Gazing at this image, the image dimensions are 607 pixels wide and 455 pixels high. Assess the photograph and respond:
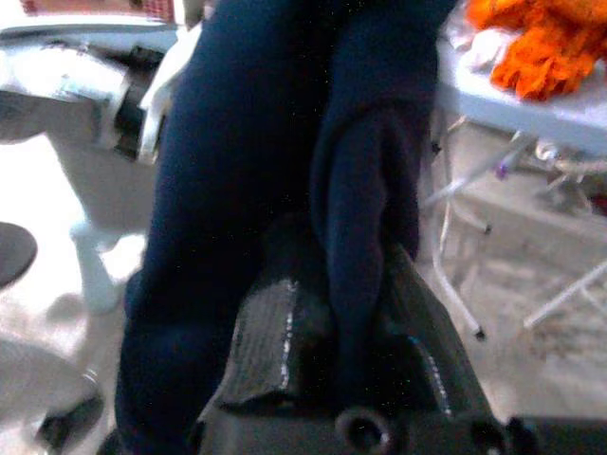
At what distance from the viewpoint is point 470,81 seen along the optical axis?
59.5 cm

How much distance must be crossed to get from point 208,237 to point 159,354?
0.107 ft

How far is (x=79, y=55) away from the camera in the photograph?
0.235m

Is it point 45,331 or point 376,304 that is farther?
point 45,331

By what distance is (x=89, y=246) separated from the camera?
922 mm

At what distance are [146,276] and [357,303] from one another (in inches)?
2.19

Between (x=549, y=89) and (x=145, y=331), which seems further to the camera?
(x=549, y=89)

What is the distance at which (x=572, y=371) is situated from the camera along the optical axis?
3.456 feet

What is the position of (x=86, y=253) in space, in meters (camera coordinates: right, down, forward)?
(-0.523, 0.067, 0.936)

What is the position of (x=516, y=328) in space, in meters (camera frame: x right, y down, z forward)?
(0.612, 0.295, 1.117)

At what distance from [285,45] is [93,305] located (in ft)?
3.620

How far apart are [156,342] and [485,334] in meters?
1.166

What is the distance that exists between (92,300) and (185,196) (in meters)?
1.082

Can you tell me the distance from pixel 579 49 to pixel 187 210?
71.4 centimetres

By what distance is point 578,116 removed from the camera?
0.562m

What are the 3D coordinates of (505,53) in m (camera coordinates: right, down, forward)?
(0.318, -0.271, 0.609)

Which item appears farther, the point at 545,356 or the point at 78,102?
the point at 545,356

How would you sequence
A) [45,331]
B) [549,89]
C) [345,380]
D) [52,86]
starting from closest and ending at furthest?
1. [345,380]
2. [52,86]
3. [549,89]
4. [45,331]

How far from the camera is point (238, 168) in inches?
3.27

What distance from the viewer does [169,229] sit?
0.285 feet

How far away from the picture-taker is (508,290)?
120.8 cm

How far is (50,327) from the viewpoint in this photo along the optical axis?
3.127ft

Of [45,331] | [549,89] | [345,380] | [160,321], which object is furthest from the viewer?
[45,331]
